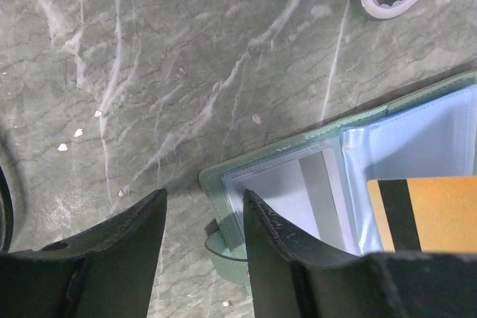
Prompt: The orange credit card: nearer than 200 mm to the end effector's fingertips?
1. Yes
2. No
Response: 1

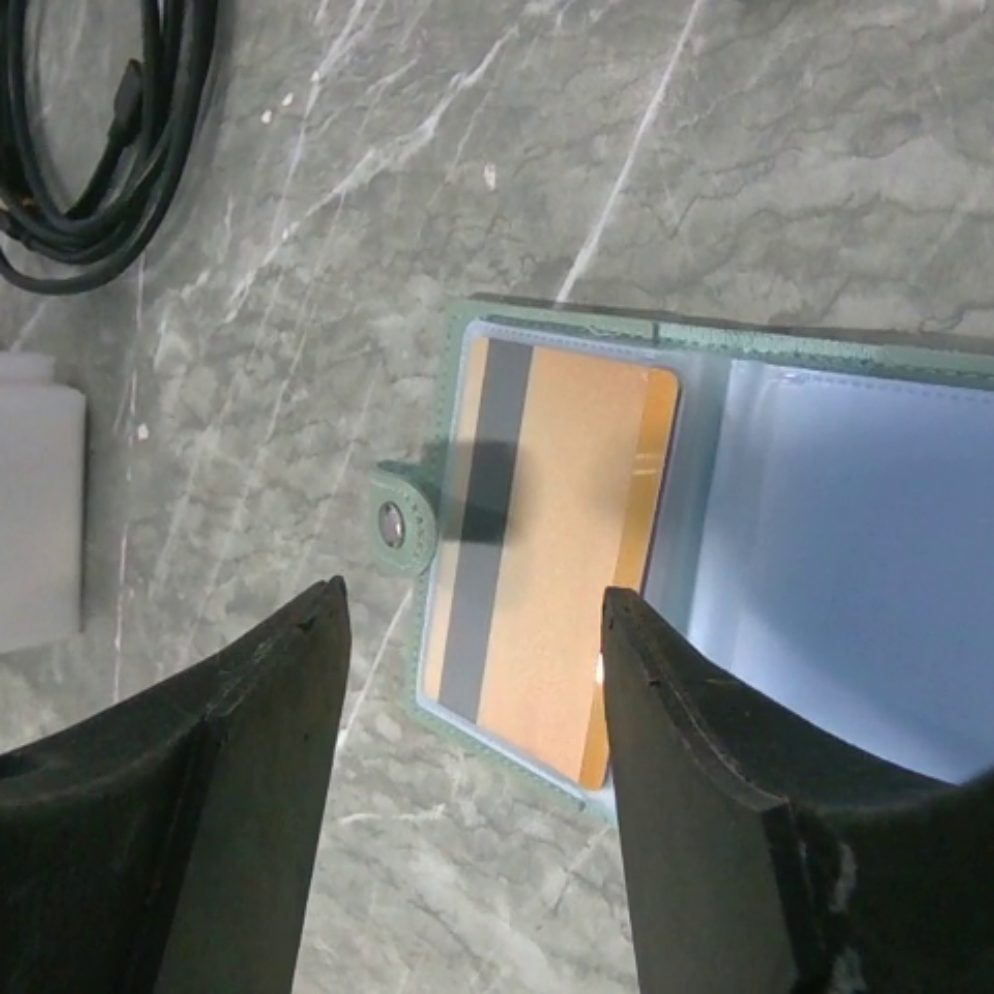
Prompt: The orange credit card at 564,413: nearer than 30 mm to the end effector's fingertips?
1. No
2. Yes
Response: 1

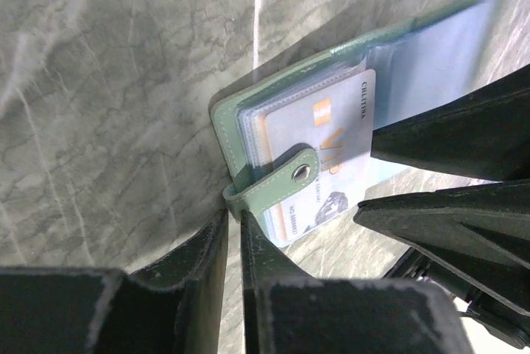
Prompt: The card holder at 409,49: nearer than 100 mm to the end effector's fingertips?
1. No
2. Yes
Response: 1

